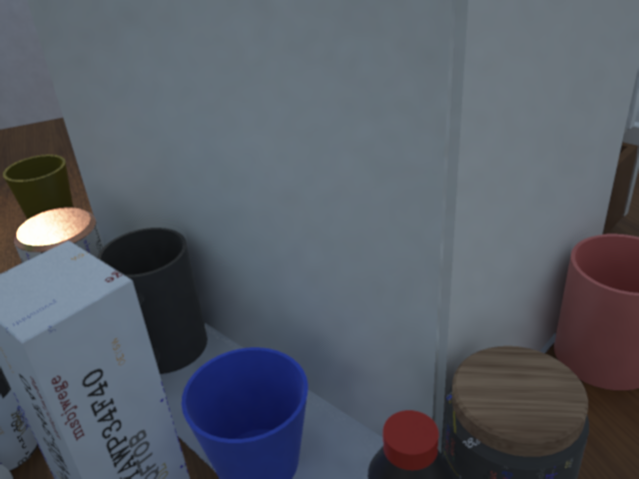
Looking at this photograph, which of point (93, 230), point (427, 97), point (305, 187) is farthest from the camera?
point (93, 230)

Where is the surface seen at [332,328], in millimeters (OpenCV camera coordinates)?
(10, 67, 463)

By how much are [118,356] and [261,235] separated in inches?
5.92

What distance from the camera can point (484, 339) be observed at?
0.436 m

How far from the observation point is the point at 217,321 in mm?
595

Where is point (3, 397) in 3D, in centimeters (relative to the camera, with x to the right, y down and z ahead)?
(-23.2, 11.6, 45.3)

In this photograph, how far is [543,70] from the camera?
1.184 ft

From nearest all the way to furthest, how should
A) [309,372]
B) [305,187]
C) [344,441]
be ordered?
[305,187] < [344,441] < [309,372]

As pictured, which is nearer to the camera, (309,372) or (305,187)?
(305,187)

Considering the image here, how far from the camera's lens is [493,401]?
1.179 ft

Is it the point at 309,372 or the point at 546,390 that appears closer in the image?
the point at 546,390

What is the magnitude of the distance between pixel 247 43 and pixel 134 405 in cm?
23.7

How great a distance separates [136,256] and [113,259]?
24mm

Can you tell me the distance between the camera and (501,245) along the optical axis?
1.319ft

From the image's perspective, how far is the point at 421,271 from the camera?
37.0 cm

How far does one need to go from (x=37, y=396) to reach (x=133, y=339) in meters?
0.060

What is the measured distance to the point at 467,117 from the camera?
0.311 m

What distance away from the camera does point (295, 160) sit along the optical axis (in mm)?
405

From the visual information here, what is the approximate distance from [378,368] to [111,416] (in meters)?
0.184

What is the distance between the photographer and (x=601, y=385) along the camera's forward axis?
1.672ft

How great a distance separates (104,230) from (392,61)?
47.1 cm

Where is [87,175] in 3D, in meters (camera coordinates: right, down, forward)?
(-0.245, -0.068, 0.651)

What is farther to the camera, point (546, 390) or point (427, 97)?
point (546, 390)
